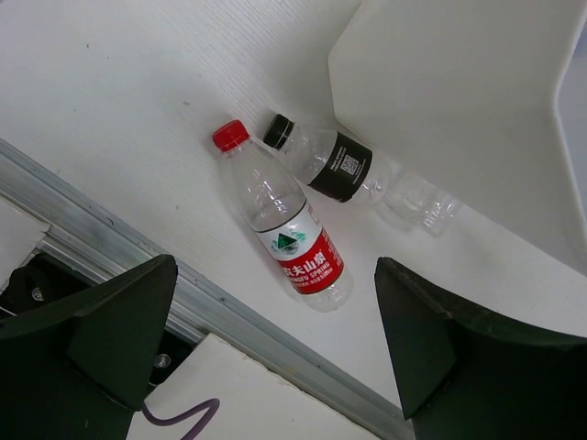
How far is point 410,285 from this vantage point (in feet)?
0.35

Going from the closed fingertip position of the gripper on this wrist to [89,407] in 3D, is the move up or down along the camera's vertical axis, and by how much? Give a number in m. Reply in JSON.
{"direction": "down", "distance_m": 0.028}

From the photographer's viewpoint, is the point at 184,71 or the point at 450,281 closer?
the point at 184,71

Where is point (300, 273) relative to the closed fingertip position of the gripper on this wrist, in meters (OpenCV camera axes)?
(0.020, 0.036, 0.228)

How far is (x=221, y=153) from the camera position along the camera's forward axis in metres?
0.34

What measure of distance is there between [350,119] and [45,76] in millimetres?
279

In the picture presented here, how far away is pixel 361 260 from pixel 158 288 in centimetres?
36.0

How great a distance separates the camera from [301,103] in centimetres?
37.7

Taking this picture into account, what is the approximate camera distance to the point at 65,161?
0.34 m

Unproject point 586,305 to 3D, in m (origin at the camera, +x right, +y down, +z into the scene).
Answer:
(0.504, 0.138, 0.599)

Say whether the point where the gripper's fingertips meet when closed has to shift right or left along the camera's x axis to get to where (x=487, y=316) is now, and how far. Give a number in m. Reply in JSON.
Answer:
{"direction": "right", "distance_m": 0.053}

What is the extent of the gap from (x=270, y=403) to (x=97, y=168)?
371 mm

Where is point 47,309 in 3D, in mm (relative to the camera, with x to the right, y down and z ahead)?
(-60, 22, 89)

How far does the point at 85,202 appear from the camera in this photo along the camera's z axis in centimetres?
35.9

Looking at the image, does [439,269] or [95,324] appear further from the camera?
[439,269]

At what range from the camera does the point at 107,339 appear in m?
0.10

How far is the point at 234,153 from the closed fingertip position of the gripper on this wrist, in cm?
21.3

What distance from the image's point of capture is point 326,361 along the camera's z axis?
0.50m

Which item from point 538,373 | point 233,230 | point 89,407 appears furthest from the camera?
point 233,230

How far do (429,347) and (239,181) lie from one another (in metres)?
0.28

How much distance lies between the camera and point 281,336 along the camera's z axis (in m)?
0.47

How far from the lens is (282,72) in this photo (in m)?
0.36

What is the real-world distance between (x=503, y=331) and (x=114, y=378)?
98 mm

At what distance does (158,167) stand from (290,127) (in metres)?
0.14

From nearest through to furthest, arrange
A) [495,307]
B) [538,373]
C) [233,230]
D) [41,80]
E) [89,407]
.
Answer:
[538,373]
[89,407]
[41,80]
[233,230]
[495,307]

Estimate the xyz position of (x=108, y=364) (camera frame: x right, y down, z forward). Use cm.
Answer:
(-4.8, 3.8, 9.6)

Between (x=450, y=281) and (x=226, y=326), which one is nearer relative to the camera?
(x=226, y=326)
